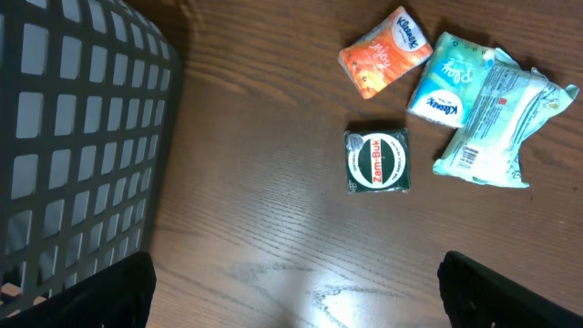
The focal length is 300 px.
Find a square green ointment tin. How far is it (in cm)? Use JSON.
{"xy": [377, 149], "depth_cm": 29.3}
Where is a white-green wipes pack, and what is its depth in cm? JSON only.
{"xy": [521, 99], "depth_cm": 25.2}
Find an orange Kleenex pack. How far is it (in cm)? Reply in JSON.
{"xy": [393, 48], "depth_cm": 26.8}
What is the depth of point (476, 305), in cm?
7.7
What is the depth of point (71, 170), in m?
0.20
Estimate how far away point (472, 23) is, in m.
0.28
